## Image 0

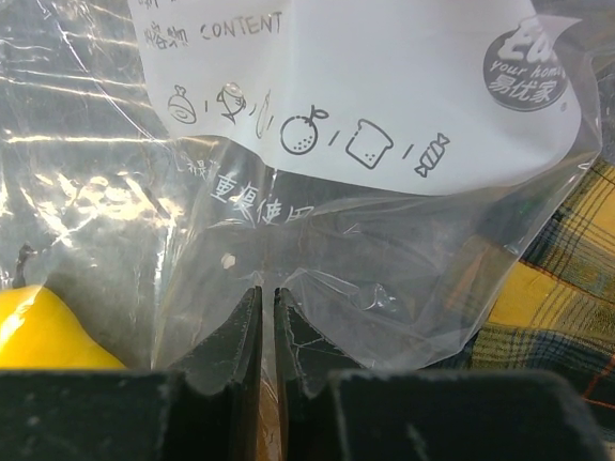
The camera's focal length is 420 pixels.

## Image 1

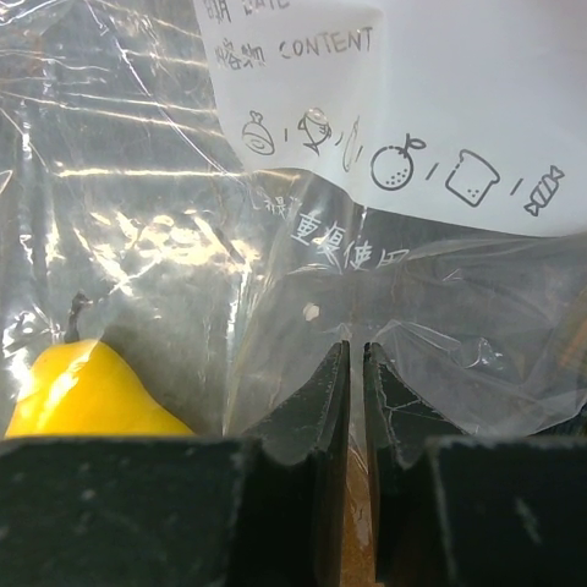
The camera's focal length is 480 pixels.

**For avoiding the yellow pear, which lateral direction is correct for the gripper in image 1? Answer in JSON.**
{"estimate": "right"}

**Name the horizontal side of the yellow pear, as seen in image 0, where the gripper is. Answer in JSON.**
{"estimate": "right"}

